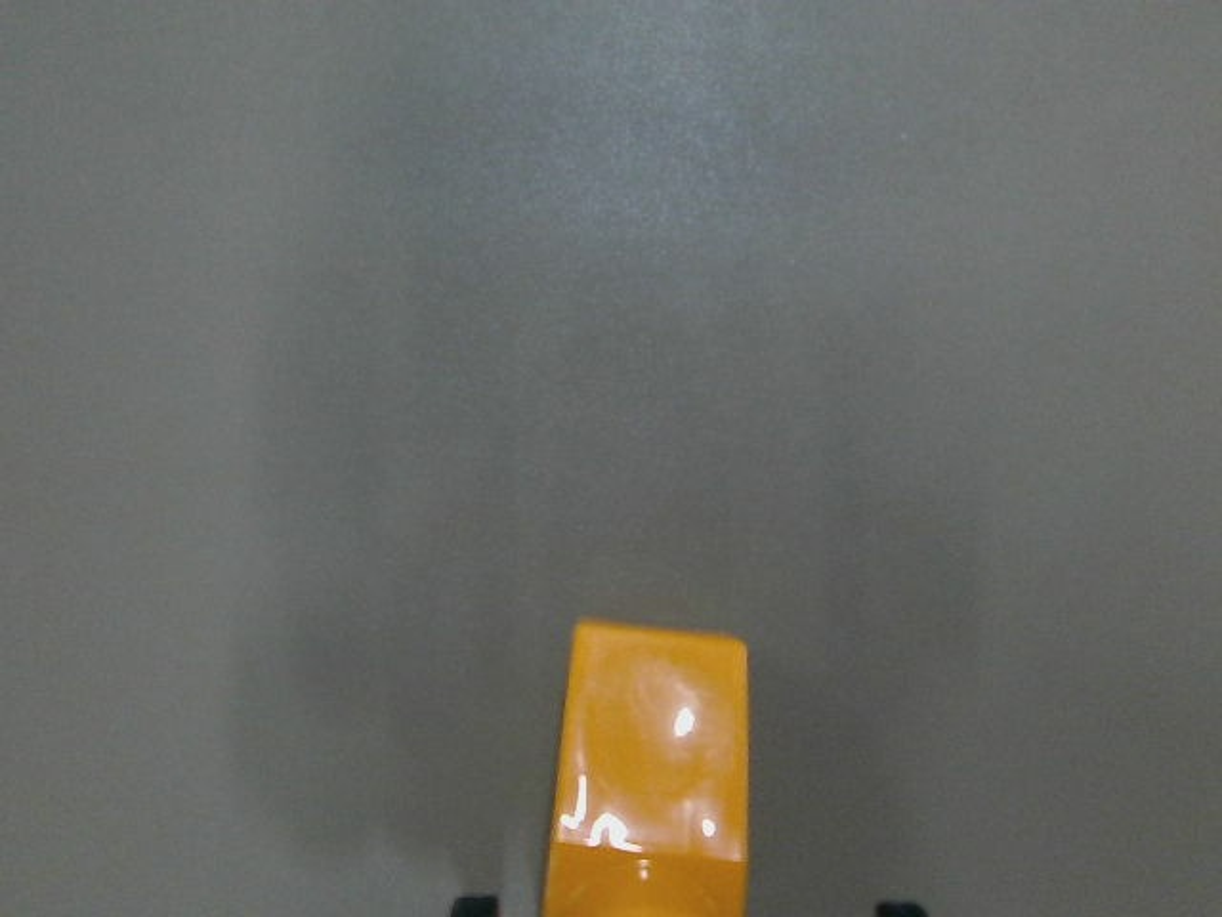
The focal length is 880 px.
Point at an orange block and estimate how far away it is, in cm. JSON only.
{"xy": [652, 774], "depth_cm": 14.5}
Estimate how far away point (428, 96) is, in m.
0.190
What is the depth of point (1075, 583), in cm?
18.4
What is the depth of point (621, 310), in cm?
18.6
